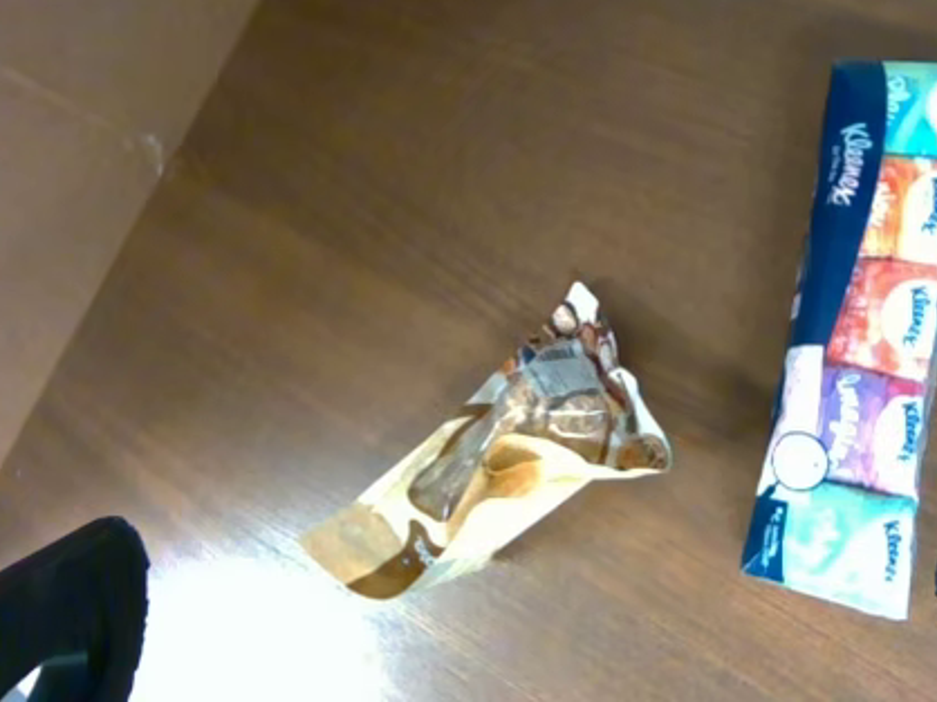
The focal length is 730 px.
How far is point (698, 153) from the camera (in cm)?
45.0
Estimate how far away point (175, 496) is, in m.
0.51
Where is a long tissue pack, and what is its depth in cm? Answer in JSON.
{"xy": [870, 333], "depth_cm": 34.3}
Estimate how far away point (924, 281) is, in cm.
34.1
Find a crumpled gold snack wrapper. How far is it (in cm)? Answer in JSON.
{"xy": [509, 445], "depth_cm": 39.4}
